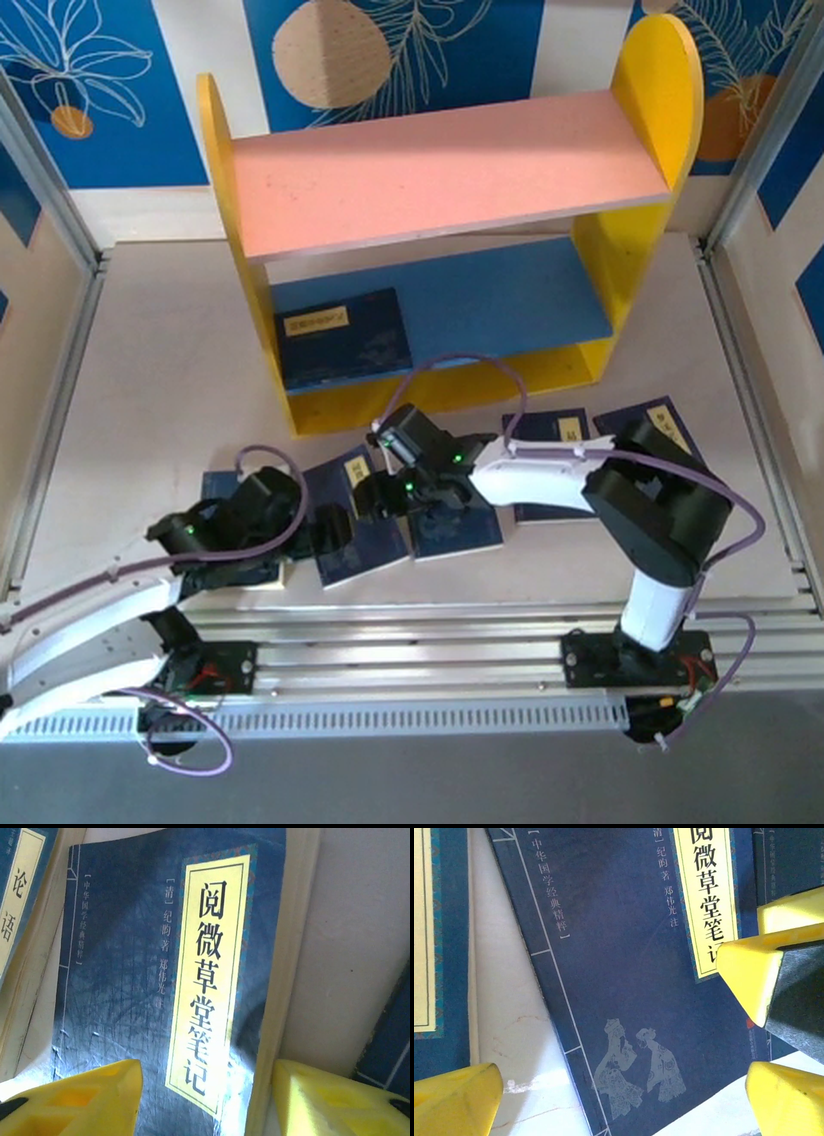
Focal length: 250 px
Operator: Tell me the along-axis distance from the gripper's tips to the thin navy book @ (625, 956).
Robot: 54 millimetres
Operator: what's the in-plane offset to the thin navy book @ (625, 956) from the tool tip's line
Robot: Right 1 millimetre, then up 27 millimetres
